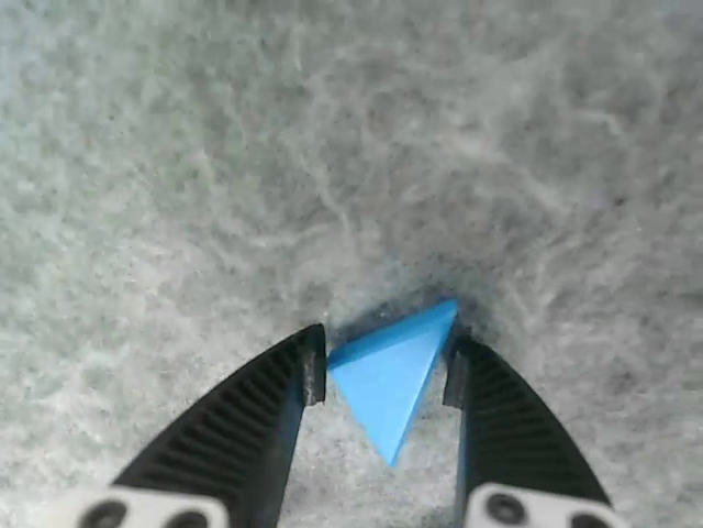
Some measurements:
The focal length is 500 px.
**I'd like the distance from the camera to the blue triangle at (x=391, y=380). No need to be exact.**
Its depth is about 11 centimetres.

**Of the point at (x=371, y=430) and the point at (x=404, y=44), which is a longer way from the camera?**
The farther one is the point at (x=371, y=430).

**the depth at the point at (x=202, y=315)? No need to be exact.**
The camera is 13 centimetres from the point at (x=202, y=315).

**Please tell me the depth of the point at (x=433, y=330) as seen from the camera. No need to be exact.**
Maybe 11 centimetres.

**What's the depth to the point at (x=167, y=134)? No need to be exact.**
Around 11 centimetres.

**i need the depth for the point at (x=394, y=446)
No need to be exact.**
About 12 centimetres from the camera.

